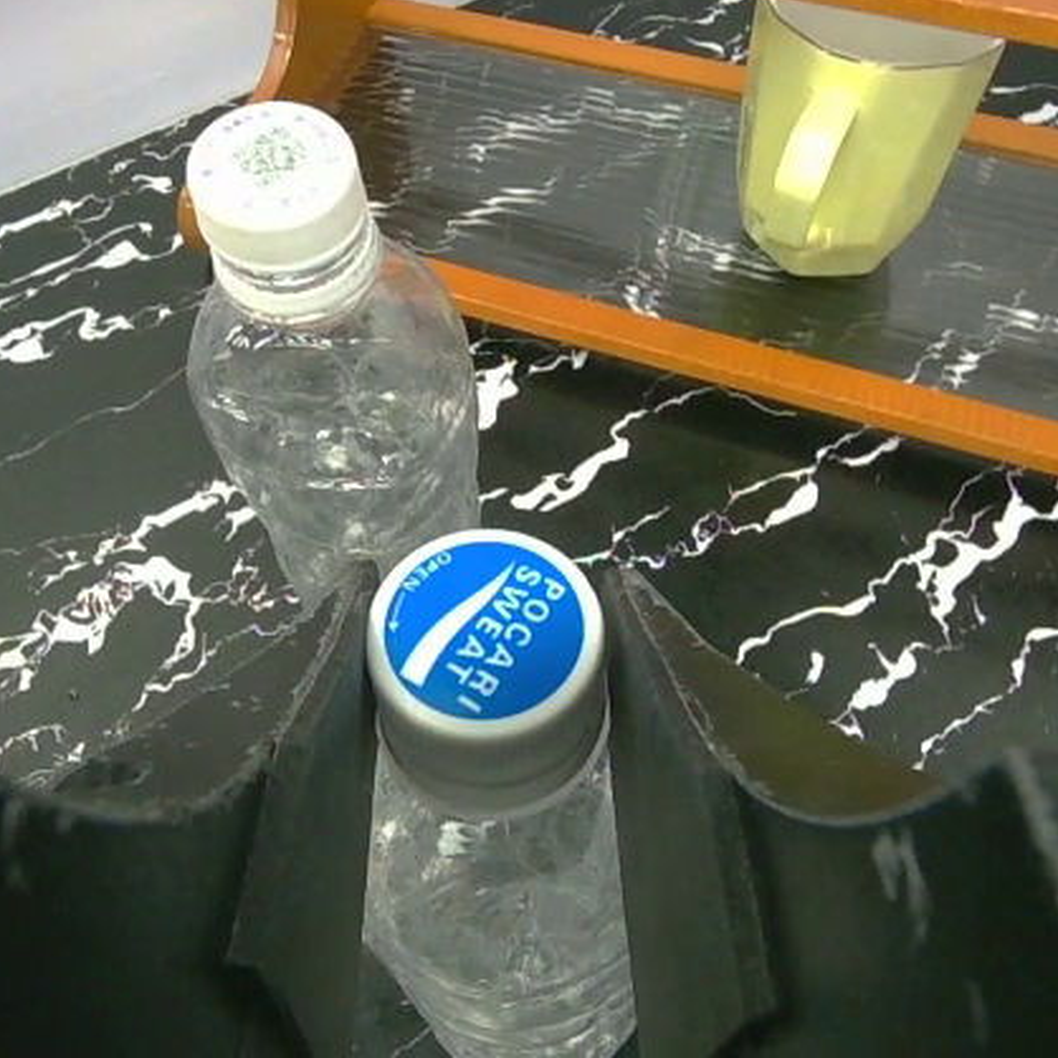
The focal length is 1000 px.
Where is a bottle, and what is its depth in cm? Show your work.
Pixel: (330, 368)
Opposite edges: (193, 401), (434, 277)
Apparent span = √((434 − 193)² + (401 − 277)²) = 271 px
True span ≈ 5.7 cm
Depth = focal length × true span ÷ apparent span = 1000 × 5.7 ÷ 271 = 21.0 cm
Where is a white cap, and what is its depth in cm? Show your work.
Pixel: (487, 621)
Opposite edges: (478, 530), (495, 813)
Apparent span = √((495 − 478)² + (813 − 530)²) = 284 px
True span ≈ 3.5 cm
Depth = focal length × true span ÷ apparent span = 1000 × 3.5 ÷ 284 = 12.3 cm
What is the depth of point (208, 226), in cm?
17.2
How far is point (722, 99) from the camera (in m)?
0.490
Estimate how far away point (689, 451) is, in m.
0.387
